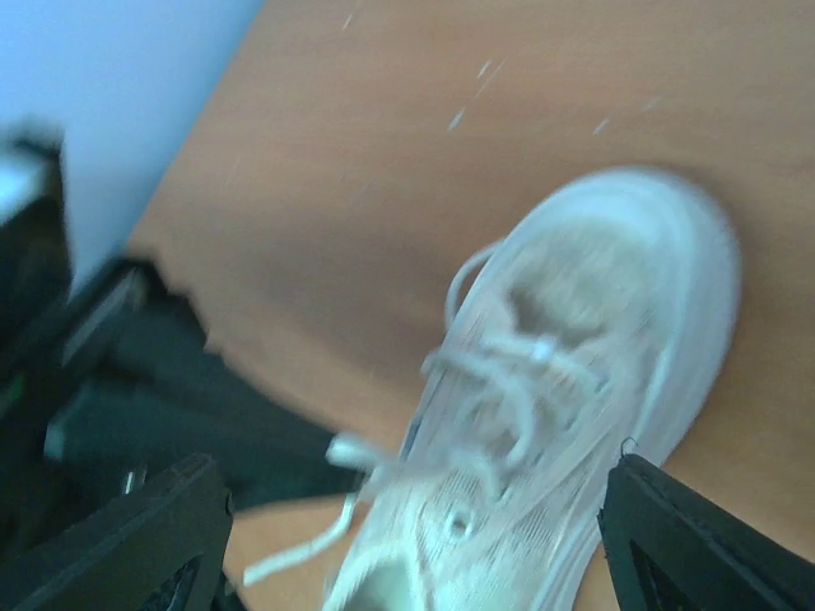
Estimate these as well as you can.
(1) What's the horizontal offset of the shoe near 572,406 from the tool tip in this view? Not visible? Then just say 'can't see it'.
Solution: Right 52 millimeters
